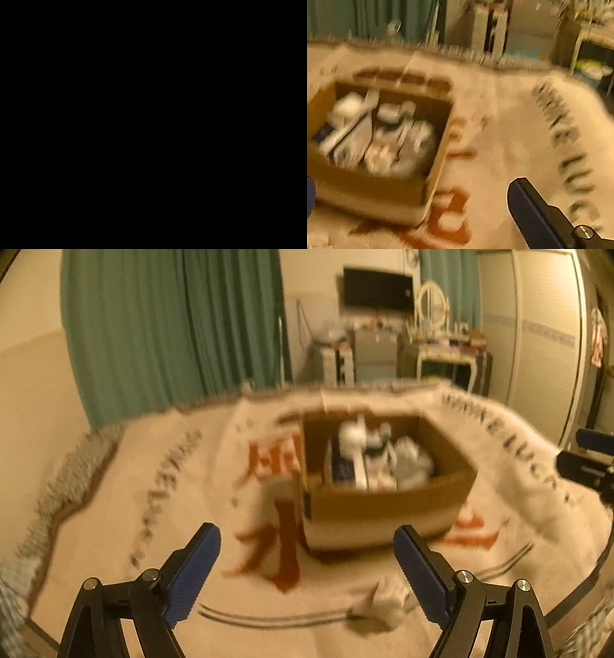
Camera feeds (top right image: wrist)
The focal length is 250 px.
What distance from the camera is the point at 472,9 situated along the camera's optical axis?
1.867m

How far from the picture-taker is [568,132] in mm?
420

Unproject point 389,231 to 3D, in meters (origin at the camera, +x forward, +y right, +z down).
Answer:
(0.312, -0.091, 0.149)

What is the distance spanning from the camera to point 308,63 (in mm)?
622

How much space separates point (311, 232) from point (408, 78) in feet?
1.453

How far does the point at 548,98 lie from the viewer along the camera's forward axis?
1.735 feet

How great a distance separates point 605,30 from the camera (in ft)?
5.664

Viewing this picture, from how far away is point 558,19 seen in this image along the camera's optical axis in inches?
78.68

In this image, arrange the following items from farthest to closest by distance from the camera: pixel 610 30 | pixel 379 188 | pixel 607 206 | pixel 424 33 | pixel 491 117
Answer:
1. pixel 424 33
2. pixel 610 30
3. pixel 491 117
4. pixel 607 206
5. pixel 379 188

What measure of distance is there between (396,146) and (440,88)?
0.822 ft

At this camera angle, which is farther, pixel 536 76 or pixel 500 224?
pixel 536 76

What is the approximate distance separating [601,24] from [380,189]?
2182 millimetres

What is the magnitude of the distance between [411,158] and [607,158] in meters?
0.319

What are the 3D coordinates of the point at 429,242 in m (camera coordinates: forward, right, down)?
(0.309, -0.035, 0.160)

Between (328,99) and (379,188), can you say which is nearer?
(379,188)

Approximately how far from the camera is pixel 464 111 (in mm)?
558

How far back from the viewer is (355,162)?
0.364 metres

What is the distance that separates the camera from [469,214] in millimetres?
356

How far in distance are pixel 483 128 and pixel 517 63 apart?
0.356 m

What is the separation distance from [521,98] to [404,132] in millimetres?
299

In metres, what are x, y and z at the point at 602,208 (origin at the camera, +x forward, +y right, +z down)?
(0.299, 0.206, 0.119)

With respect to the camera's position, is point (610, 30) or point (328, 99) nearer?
point (328, 99)

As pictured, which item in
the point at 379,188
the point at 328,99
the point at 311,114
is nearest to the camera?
the point at 379,188
